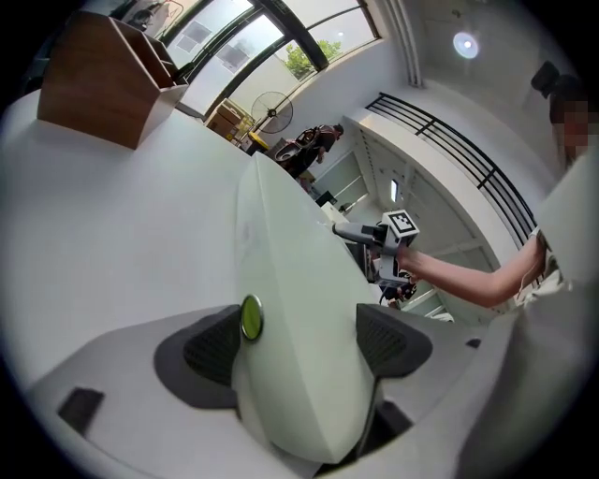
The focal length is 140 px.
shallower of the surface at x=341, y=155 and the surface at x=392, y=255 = The surface at x=392, y=255.
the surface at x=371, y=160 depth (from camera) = 4.0 meters.
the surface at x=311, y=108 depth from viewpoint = 2.3 meters.
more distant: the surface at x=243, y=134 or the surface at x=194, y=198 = The surface at x=243, y=134.
